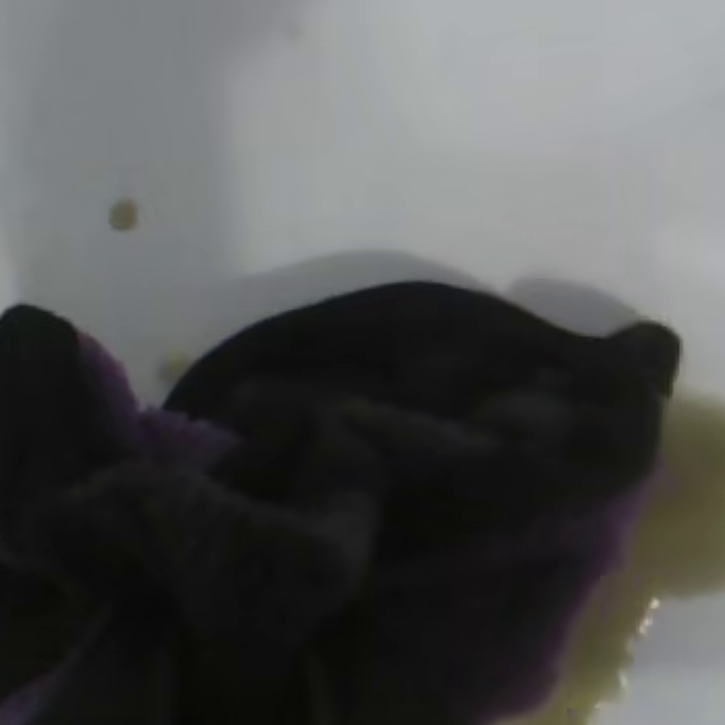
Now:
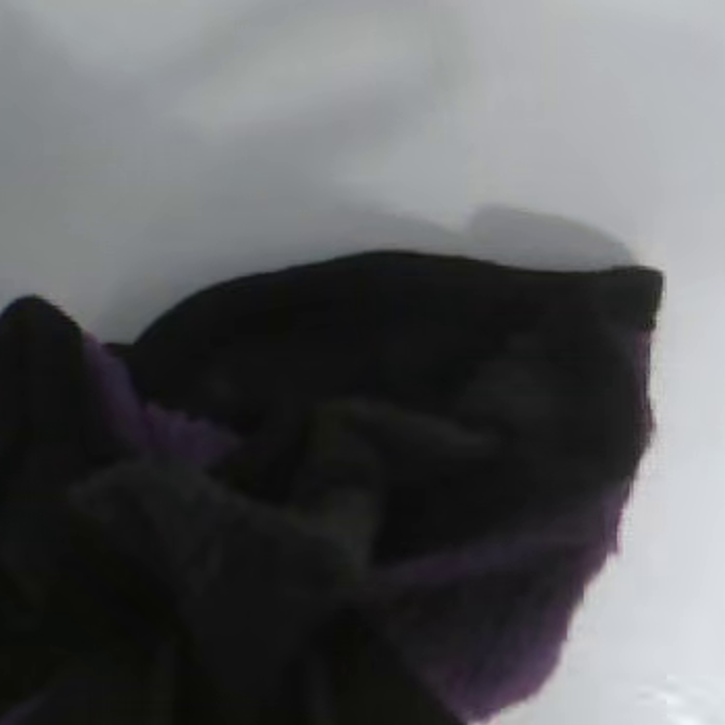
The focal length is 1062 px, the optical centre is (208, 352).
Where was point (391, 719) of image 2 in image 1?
on the gripper
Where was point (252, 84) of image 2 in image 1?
[678, 93]
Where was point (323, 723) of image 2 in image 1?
on the gripper
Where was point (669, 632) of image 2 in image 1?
out of view
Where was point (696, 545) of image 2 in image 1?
out of view
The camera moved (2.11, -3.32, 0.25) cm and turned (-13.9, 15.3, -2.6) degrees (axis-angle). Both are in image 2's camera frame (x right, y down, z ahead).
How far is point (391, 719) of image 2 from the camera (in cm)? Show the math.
Same point in image 1: it moves with the camera, so can't triangulate
Depth ≈ 8.2 cm
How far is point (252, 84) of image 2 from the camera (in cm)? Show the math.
Same point in image 1: (678, 93)
Lens distortion: small
Without the rotation = (678, 93) rotated by (13.9, -15.3, 2.6) degrees = (410, -153)
Parallax in y = -153 − 84 = -237 px
Pixels from centre = -153 − 352 = -505 px
Depth = (focal length × move down − pixels from centre × move ahead) / parallax = (1062 × (-3.32) − (-505) × 0.25) / (-237) = (-3525.84 − (-126.25)) / (-237) = -3399.59 / (-237) = 14.3 cm
